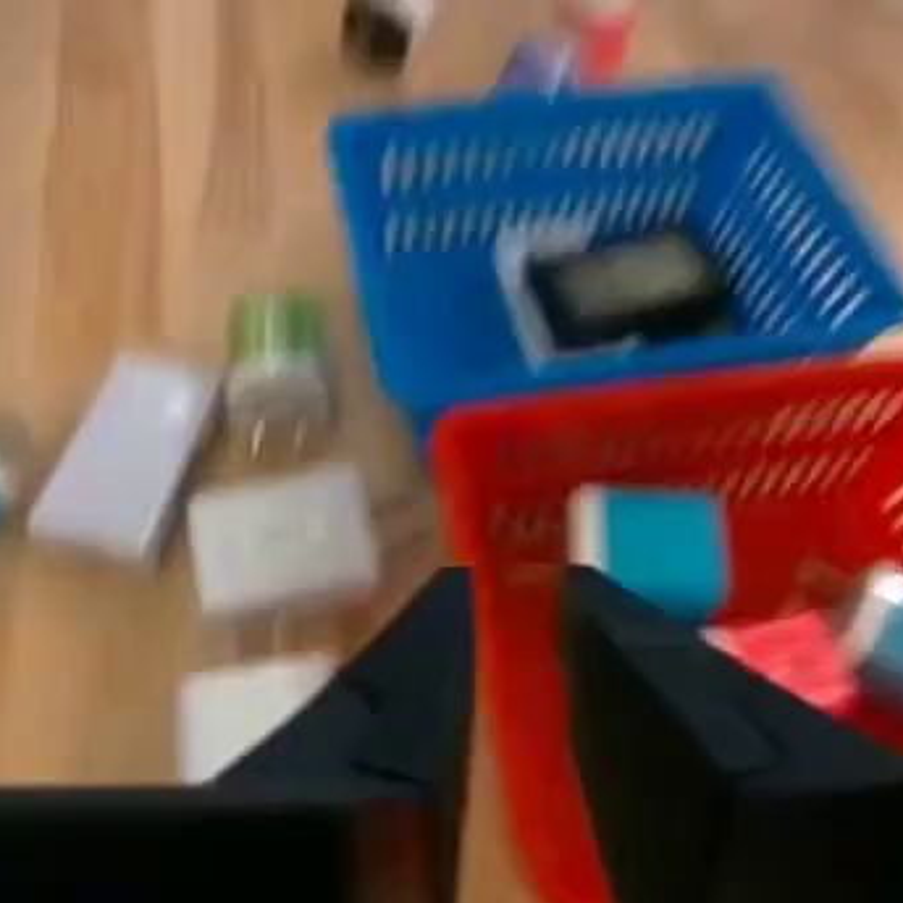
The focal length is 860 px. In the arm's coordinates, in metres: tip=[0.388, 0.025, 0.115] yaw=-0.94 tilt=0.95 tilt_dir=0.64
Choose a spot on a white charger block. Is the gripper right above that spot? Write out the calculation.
White charger block: at (282, 536)
Where the gripper would land: (503, 763)
Offset right in the image ≈ -0.056 m
Offset up in the image ≈ 0.066 m
Image right, in the arm's axes = (cos(yaw), sin(yaw)) = (cos(-0.94), sin(-0.94)) = (0.590, -0.808)
Image up, in the arm's axes = (-sin(yaw), cos(yaw)) = (0.808, 0.590)
Move = offset right * image right + offset up * image up = -0.056 * (0.590, -0.808) + 0.066 * (0.808, 0.590) = (0.020, 0.084) m
New position = tip + move = (0.388, 0.025) + (0.020, 0.084) = (0.408, 0.109) m
Length of the move = sqrt(0.020^2 + 0.084^2) = 0.086 m
Lined up (within 0.02 m)? 0.086 >= 0.02, so no
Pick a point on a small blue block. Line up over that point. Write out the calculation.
Small blue block: at (649, 534)
Where the gripper would land: (503, 763)
Offset right in the image ≈ 0.040 m
Offset up in the image ≈ 0.062 m
Image right, in the arm's axes = (cos(yaw), sin(yaw)) = (cos(-0.94), sin(-0.94)) = (0.590, -0.808)
Image up, in the arm's axes = (-sin(yaw), cos(yaw)) = (0.808, 0.590)
Move = offset right * image right + offset up * image up = 0.040 * (0.590, -0.808) + 0.062 * (0.808, 0.590) = (0.074, 0.004) m
New position = tip + move = (0.388, 0.025) + (0.074, 0.004) = (0.462, 0.029) m
Length of the move = sqrt(0.074^2 + 0.004^2) = 0.074 m
Lined up to begin with (within 0.02 m)? 0.074 >= 0.02, so no
